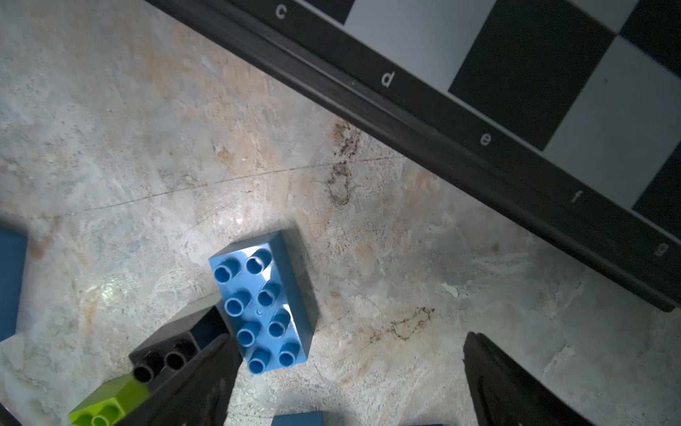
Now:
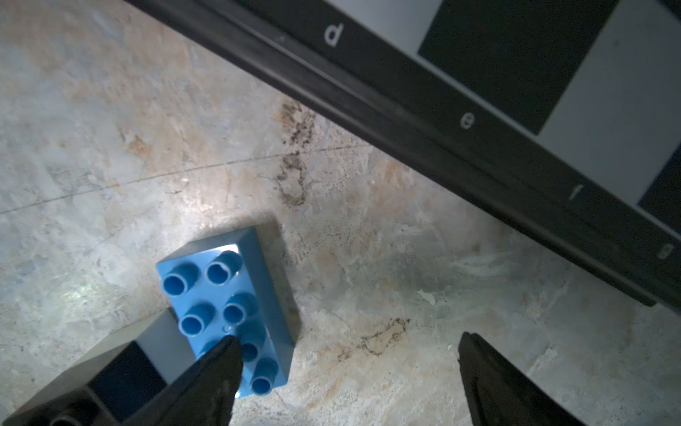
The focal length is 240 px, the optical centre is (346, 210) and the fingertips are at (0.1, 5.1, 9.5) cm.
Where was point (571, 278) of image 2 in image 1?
[586, 280]
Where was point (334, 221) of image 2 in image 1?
[372, 219]
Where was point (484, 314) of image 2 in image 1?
[503, 309]
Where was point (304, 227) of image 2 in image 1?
[347, 223]
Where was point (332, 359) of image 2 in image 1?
[364, 339]
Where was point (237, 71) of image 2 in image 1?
[303, 99]
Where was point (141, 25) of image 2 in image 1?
[235, 65]
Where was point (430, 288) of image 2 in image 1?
[453, 281]
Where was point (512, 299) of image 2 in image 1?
[529, 296]
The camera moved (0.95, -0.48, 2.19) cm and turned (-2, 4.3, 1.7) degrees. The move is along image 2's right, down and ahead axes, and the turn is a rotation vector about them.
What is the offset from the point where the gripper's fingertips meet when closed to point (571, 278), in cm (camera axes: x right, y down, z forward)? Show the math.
Match in image 1: (586, 280)
Lens distortion: small
Without the rotation = (586, 280) rotated by (2, -4.3, -1.7) degrees = (552, 260)
Parallax in x = 552 − 571 = -19 px
Pixels from centre = 552 − 346 = 206 px
Depth = (focal length × move right − pixels from centre × move ahead) / parallax = (240 × 0.95 − 206 × 2.19) / (-19) = (228 − 451.14) / (-19) = -223.14 / (-19) = 11.7 cm
Right of the camera ≈ 11.0 cm
Down from the camera ≈ 3.1 cm
From the fingertips = (right, down, depth) − fingertips = (11.0, 3.1, 11.7) − (0.1, 5.1, 9.5) = (10.9, -2.0, 2.2) cm
Between the fingers? no
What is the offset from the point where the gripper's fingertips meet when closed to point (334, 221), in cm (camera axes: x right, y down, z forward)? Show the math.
Match in image 1: (372, 219)
Lens distortion: small
Without the rotation = (372, 219) rotated by (2, -4.3, -1.7) degrees = (354, 210)
Parallax in x = 354 − 334 = 20 px
Pixels from centre = 354 − 346 = 8 px
Depth = (focal length × move right − pixels from centre × move ahead) / parallax = (240 × 0.95 − 8 × 2.19) / 20 = (228 − 17.52) / 20 = 210.48 / 20 = 10.5 cm
Right of the camera = (x − centre x) × depth / focal length = (334 − 346) × 10.5 / 240 = -0.5 cm
Down from the camera = (y − centre y) × depth / focal length = (221 − 210) × 10.5 / 240 = 0.5 cm
From the fingertips = (right, down, depth) − fingertips = (-0.5, 0.5, 10.5) − (0.1, 5.1, 9.5) = (-0.6, -4.6, 1.0) cm
Between the fingers? no
